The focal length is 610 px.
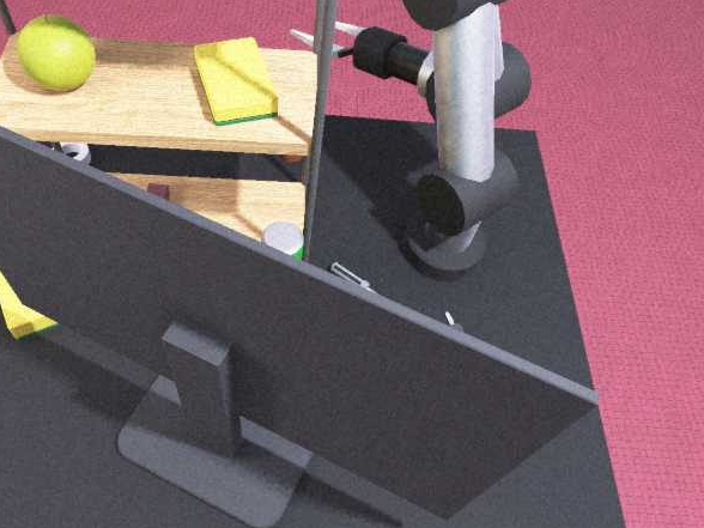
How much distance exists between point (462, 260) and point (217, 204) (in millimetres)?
373

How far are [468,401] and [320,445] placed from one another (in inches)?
9.84

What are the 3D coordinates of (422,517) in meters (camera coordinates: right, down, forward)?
(0.082, 0.298, 0.713)

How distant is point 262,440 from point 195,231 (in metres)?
0.411

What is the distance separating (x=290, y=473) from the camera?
2.332ft

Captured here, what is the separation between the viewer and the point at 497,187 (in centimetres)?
79.3

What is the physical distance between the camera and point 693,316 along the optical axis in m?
2.084

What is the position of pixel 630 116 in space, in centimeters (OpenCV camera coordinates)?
(114.7, -60.8, 261.4)

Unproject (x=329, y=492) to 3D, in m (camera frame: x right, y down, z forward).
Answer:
(-0.026, 0.272, 0.715)

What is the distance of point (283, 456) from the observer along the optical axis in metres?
0.721

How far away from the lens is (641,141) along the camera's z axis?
8.316ft

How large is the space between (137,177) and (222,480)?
1.577 feet

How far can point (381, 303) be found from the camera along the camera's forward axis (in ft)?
1.209

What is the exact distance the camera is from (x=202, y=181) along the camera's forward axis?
0.931 metres

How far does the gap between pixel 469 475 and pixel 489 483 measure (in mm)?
16

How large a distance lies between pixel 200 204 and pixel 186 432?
1.147 ft

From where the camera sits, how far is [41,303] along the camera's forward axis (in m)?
0.656

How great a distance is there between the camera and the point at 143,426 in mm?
718
